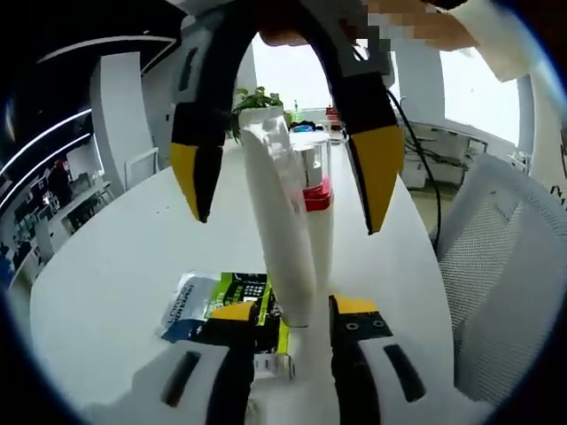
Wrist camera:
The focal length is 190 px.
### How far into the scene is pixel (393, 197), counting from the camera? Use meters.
0.358 meters

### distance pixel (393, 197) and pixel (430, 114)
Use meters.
2.236 meters

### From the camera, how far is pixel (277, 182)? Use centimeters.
6.7 centimeters

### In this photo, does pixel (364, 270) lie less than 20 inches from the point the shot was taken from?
Yes

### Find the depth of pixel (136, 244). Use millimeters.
307 millimeters

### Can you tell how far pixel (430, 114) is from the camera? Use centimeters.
155.0 centimeters

